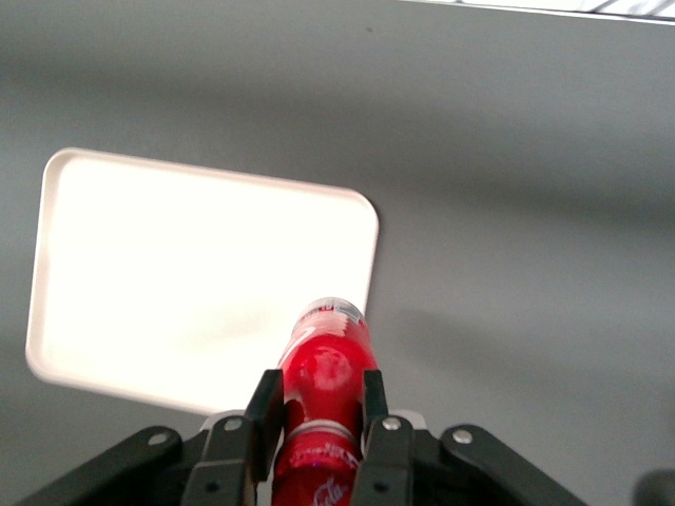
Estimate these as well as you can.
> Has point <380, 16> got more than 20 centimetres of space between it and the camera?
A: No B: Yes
B
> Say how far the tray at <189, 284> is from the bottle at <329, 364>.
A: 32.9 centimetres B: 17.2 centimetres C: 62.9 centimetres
A
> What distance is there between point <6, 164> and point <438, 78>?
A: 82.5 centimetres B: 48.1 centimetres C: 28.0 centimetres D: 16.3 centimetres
B
